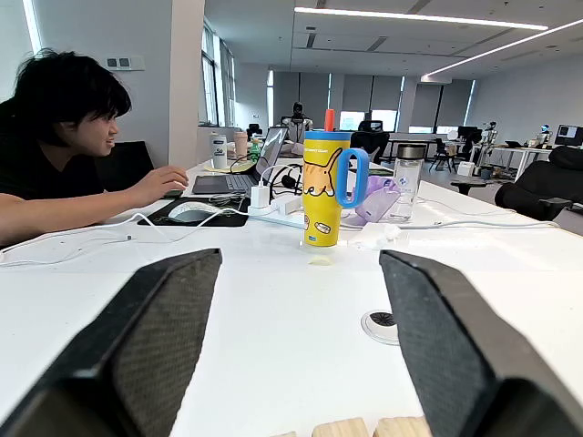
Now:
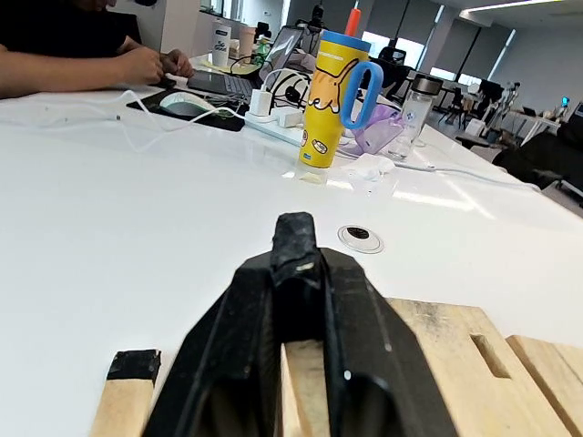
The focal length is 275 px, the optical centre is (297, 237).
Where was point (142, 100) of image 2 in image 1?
[150, 216]
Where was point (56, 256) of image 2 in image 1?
hidden
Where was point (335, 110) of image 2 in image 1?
[330, 194]
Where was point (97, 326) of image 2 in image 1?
out of view
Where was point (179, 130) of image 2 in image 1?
[188, 236]
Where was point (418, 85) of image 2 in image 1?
[403, 153]
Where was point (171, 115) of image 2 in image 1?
[180, 223]
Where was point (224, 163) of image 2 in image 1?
[232, 262]
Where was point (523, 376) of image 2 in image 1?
out of view
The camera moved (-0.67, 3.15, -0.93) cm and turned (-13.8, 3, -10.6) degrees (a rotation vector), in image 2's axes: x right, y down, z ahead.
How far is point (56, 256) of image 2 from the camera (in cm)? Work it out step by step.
Same point in image 1: hidden, so can't triangulate
Depth ≈ 22.8 cm
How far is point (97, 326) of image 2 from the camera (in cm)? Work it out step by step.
Same point in image 1: out of view, so can't triangulate
Depth ≈ 18.5 cm
